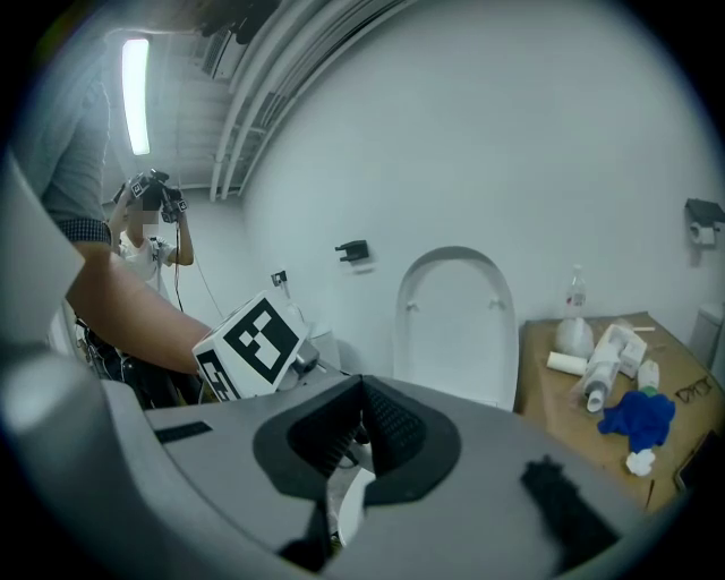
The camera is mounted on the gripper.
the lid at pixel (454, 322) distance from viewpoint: 48cm
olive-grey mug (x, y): not in the image
